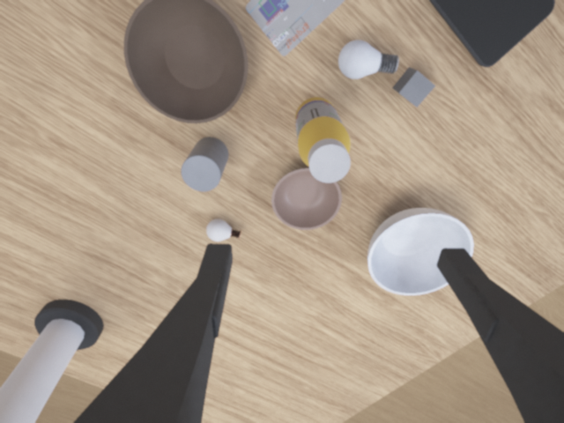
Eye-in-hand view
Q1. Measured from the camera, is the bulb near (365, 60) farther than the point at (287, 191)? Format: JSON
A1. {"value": false}

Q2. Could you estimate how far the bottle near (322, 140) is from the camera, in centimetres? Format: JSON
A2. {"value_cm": 24.8}

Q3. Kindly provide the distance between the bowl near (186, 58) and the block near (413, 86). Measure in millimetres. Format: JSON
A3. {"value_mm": 215}

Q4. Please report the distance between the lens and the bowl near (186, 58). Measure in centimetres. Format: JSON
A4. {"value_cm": 31.9}

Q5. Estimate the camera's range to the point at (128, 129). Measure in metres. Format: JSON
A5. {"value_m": 0.358}

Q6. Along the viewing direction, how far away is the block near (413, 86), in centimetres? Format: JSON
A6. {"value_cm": 31.3}

